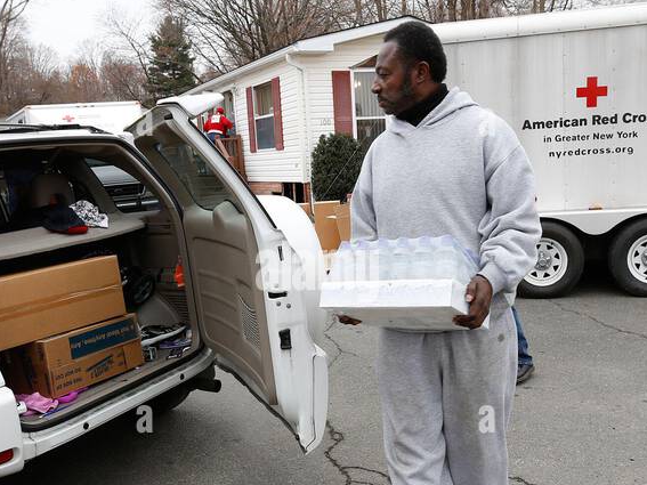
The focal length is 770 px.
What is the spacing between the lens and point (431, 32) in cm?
268

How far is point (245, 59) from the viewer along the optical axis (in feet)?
111

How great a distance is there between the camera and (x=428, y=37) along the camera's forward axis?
2.71 metres

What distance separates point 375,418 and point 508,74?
436 cm

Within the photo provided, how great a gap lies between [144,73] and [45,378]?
1598 inches

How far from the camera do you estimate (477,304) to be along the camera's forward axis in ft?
8.03

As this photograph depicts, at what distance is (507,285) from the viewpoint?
8.40 ft

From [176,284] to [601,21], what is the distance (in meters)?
5.13

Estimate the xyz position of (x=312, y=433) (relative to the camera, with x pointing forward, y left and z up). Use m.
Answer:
(3.03, 0.05, -0.77)

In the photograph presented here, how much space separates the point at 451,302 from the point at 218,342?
6.36 ft

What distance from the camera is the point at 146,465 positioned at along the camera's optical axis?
420cm

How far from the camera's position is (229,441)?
14.7 feet

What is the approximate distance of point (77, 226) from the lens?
415 cm

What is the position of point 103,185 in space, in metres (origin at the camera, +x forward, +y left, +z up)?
(4.86, 1.38, 0.35)

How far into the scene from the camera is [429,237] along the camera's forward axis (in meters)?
2.58

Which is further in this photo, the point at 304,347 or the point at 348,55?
the point at 348,55

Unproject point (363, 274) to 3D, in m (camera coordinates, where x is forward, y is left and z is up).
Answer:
(2.52, -0.13, -0.11)

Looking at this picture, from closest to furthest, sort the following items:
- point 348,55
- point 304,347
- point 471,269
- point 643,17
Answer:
point 471,269, point 304,347, point 643,17, point 348,55

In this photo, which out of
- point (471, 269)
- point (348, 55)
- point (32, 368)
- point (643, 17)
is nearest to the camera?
point (471, 269)

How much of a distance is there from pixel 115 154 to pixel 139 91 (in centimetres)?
4245

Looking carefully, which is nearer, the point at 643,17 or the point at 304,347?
the point at 304,347

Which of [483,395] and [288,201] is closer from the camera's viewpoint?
[483,395]

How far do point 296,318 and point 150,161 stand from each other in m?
1.72
